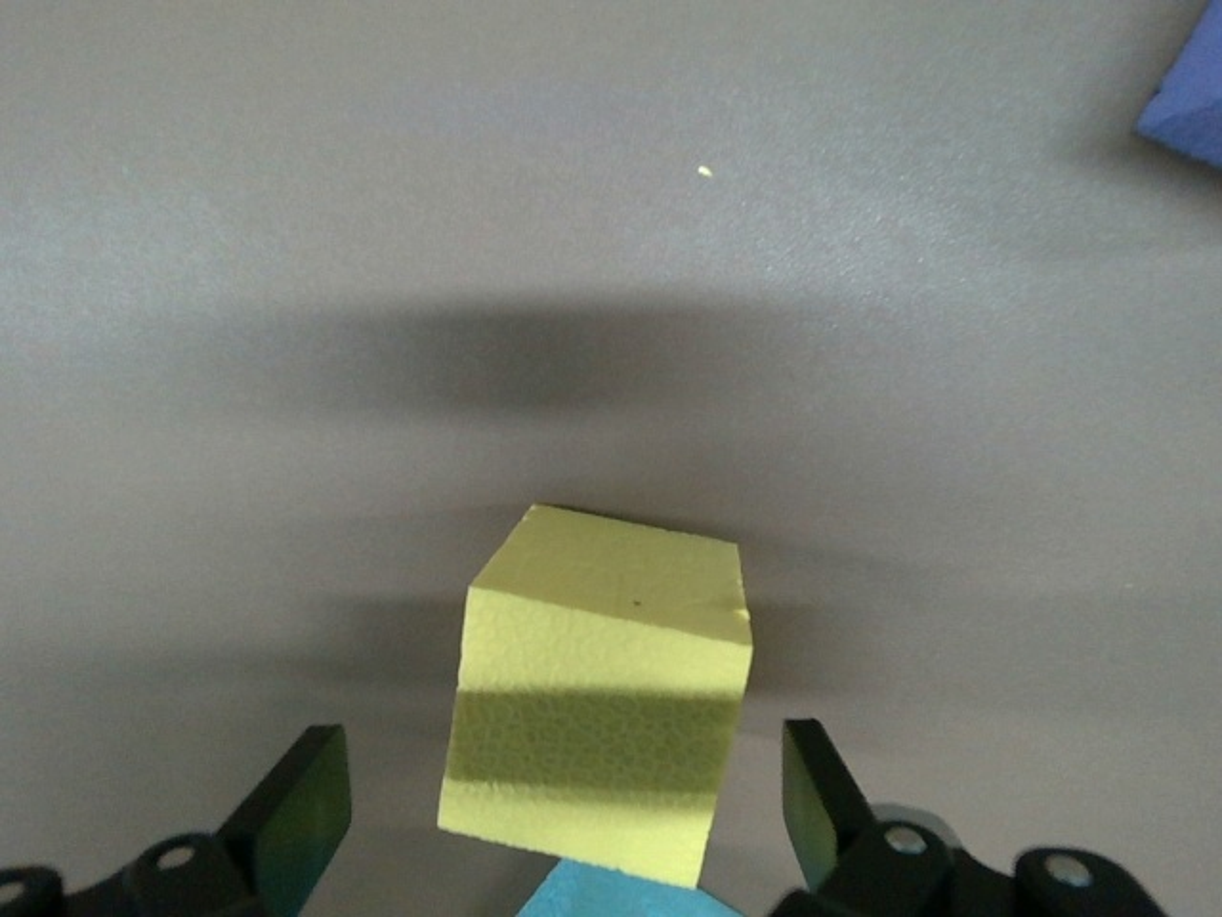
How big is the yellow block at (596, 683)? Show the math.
True size ~ 8.1 cm
Endpoints: (560, 854), (631, 525)
Size in pixels = sqrt((631 - 560)**2 + (854 - 525)**2) = 337 px
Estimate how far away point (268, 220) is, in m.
0.202
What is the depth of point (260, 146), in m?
0.198
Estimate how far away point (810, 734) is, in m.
0.141
